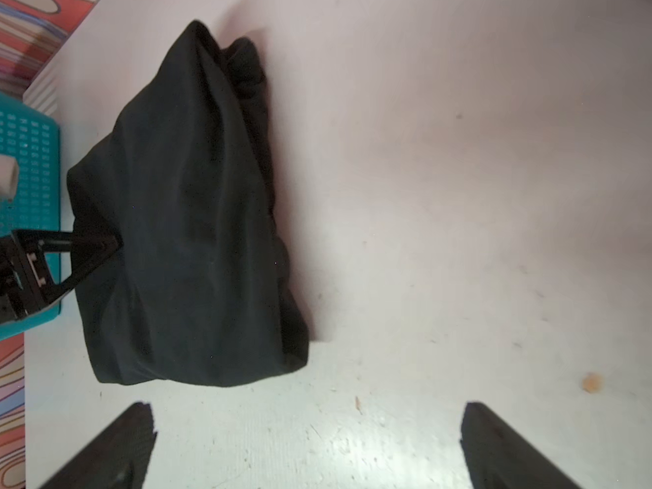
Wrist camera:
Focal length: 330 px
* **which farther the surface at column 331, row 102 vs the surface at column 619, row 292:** surface at column 331, row 102
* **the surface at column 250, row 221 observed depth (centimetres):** 21
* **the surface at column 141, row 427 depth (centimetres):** 9
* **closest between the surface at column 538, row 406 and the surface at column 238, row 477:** surface at column 538, row 406
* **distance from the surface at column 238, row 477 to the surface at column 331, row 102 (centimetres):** 26
